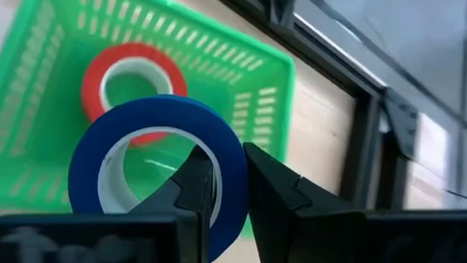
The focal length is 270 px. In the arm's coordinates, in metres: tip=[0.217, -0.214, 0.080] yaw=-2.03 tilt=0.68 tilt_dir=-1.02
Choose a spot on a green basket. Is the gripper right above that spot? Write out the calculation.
Green basket: pixel (86, 12)
Going straight down, the gripper lands at: (169, 162)
Offset right in the picture: about -0.061 m
Offset up in the picture: about 0.083 m
Picture right, in the arm's axes = (cos(yaw), sin(yaw)) = (cos(-2.03), sin(-2.03)) = (-0.443, -0.896)
Picture up, in the arm's axes = (-sin(yaw), cos(yaw)) = (0.896, -0.443)
Move = offset right * picture right + offset up * picture up = -0.061 * (-0.443, -0.896) + 0.083 * (0.896, -0.443) = (0.101, 0.018) m
Goal = tip + move = (0.217, -0.214) + (0.101, 0.018) = (0.318, -0.196) m
Distance to move = sqrt(0.101^2 + 0.018^2) = 0.103 m
Lined up (within 0.02 m)? 0.103 >= 0.02, so no
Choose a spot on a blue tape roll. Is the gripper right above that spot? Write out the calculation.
Blue tape roll: pixel (173, 111)
Going straight down, the gripper lands at: (169, 162)
Offset right in the picture: about -0.029 m
Offset up in the picture: about 0.015 m
Picture right, in the arm's axes = (cos(yaw), sin(yaw)) = (cos(-2.03), sin(-2.03)) = (-0.443, -0.896)
Picture up, in the arm's axes = (-sin(yaw), cos(yaw)) = (0.896, -0.443)
Move = offset right * picture right + offset up * picture up = -0.029 * (-0.443, -0.896) + 0.015 * (0.896, -0.443) = (0.026, 0.019) m
Goal = tip + move = (0.217, -0.214) + (0.026, 0.019) = (0.243, -0.195) m
Distance to move = sqrt(0.026^2 + 0.019^2) = 0.032 m
Lined up (within 0.02 m)? 0.032 >= 0.02, so no
